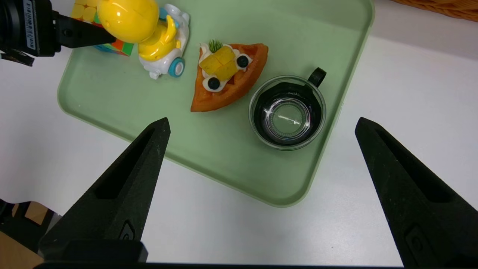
Quick one: the yellow duck toy or the green tray, which is farther out from the camera?
=> the green tray
What gripper opening do I need for the food at pixel (231,64)?
=> about 69 mm
How far from the green tray at pixel (312,31) is the food at pixel (231,64)?
=> about 117 mm
